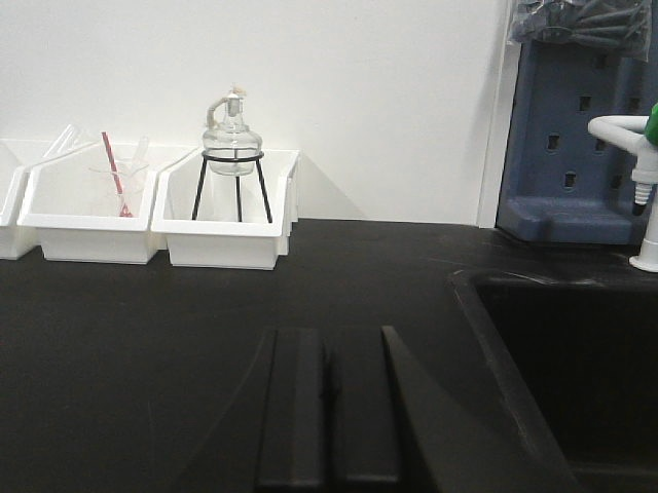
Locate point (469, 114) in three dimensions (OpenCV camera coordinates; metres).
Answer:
(0.218, -0.180, 0.792)

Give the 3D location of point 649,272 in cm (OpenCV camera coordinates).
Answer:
(42.4, 5.7, 67.8)

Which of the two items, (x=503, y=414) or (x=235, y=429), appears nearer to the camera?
(x=235, y=429)

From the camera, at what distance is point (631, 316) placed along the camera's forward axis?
0.649 metres

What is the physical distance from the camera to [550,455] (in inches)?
14.00

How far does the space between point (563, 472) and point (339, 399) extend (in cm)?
31.9

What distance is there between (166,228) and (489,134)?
512mm

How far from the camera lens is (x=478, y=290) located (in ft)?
2.108

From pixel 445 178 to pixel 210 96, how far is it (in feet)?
1.292

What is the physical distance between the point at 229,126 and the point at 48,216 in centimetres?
23.6

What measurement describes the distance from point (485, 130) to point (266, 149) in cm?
34.7

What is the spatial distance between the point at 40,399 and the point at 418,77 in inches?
24.96

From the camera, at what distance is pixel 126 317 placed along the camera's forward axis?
0.519 metres

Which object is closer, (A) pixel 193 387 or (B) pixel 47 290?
(A) pixel 193 387

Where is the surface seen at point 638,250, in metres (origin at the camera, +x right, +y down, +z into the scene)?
(0.450, 0.029, 0.744)

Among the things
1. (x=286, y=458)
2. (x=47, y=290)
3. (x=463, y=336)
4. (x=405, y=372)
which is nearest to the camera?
(x=286, y=458)

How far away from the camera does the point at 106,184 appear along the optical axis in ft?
2.395

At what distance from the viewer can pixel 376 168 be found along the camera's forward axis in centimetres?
82.4

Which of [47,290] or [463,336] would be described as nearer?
[463,336]

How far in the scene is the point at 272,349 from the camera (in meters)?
0.106

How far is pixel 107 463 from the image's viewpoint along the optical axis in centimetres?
34.3

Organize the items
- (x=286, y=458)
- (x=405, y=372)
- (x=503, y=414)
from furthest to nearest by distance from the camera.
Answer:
(x=503, y=414) > (x=405, y=372) > (x=286, y=458)

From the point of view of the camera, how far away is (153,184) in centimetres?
61.8
